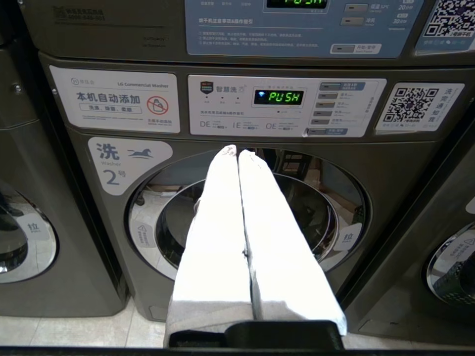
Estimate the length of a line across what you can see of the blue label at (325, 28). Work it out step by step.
Actual span ≈ 27.7 cm
Edges: (186, 28), (411, 28)
Span in pixels = 411 − 186 = 225 px
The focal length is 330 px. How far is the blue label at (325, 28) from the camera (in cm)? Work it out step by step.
Depth = focal length × actual span ÷ span in pixels = 330 × 27.7 ÷ 225 = 40.6 cm
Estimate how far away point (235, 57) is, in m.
0.43
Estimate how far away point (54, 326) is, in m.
1.16
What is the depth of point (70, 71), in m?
0.46
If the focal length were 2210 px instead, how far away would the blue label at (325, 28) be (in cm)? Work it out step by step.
Depth = focal length × actual span ÷ span in pixels = 2210 × 27.7 ÷ 225 = 272.1 cm
